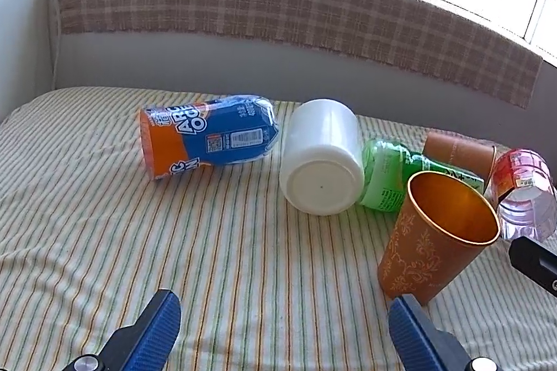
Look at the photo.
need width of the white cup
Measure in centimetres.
~6.2 cm

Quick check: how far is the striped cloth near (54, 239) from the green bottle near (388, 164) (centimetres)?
~27.4 cm

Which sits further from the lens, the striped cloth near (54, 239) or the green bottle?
The green bottle

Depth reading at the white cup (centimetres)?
~25.2 cm

